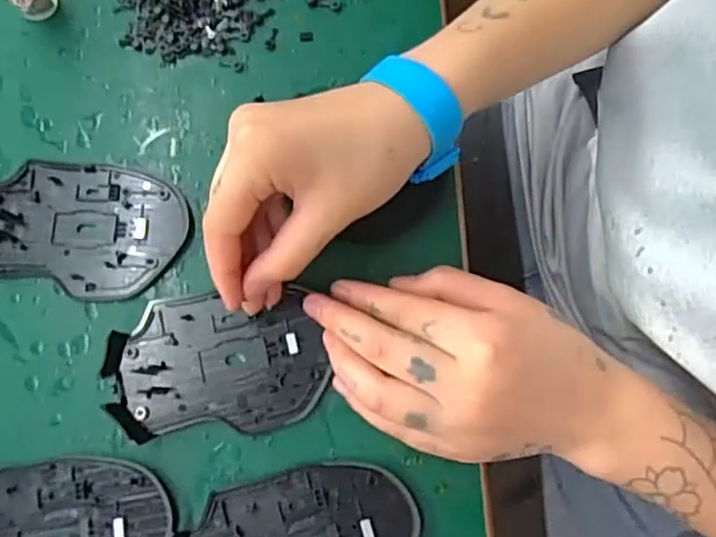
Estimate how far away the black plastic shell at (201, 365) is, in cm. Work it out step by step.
Edges: (101, 376), (328, 358)
Physical size ~ 11.6 cm
Size in pixels = sqrt((328 - 101)**2 + (376 - 358)**2) = 228 px
Focal length ~ 620 px
Depth = focal length * physical size / size in pixels = 620 * 11.6 / 228 = 31.5 cm
